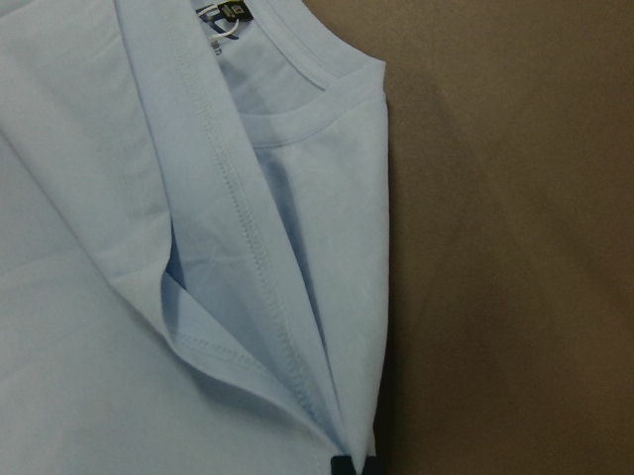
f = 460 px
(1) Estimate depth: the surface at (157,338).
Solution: approx. 225 millimeters
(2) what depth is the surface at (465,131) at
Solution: approx. 207 millimeters
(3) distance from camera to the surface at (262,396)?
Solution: approx. 200 millimeters
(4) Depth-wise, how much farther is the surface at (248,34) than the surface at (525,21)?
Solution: approx. 34 millimeters
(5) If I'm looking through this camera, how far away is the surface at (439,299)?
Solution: approx. 197 millimeters
